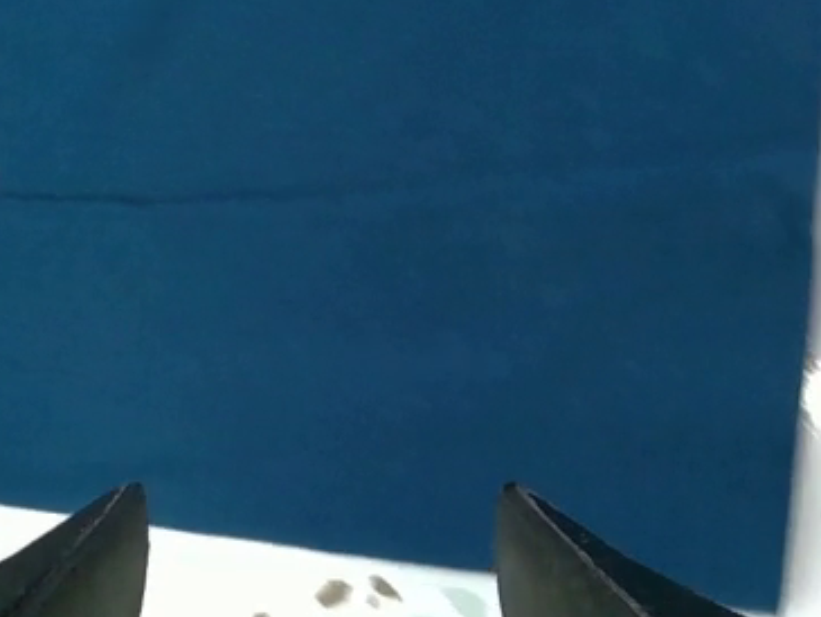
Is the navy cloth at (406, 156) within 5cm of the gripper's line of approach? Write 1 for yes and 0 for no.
1
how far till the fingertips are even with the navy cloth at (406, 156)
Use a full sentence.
The axial distance from the jaws to the navy cloth at (406, 156) is 13.6cm.
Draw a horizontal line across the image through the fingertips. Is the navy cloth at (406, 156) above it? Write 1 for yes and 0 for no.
1.
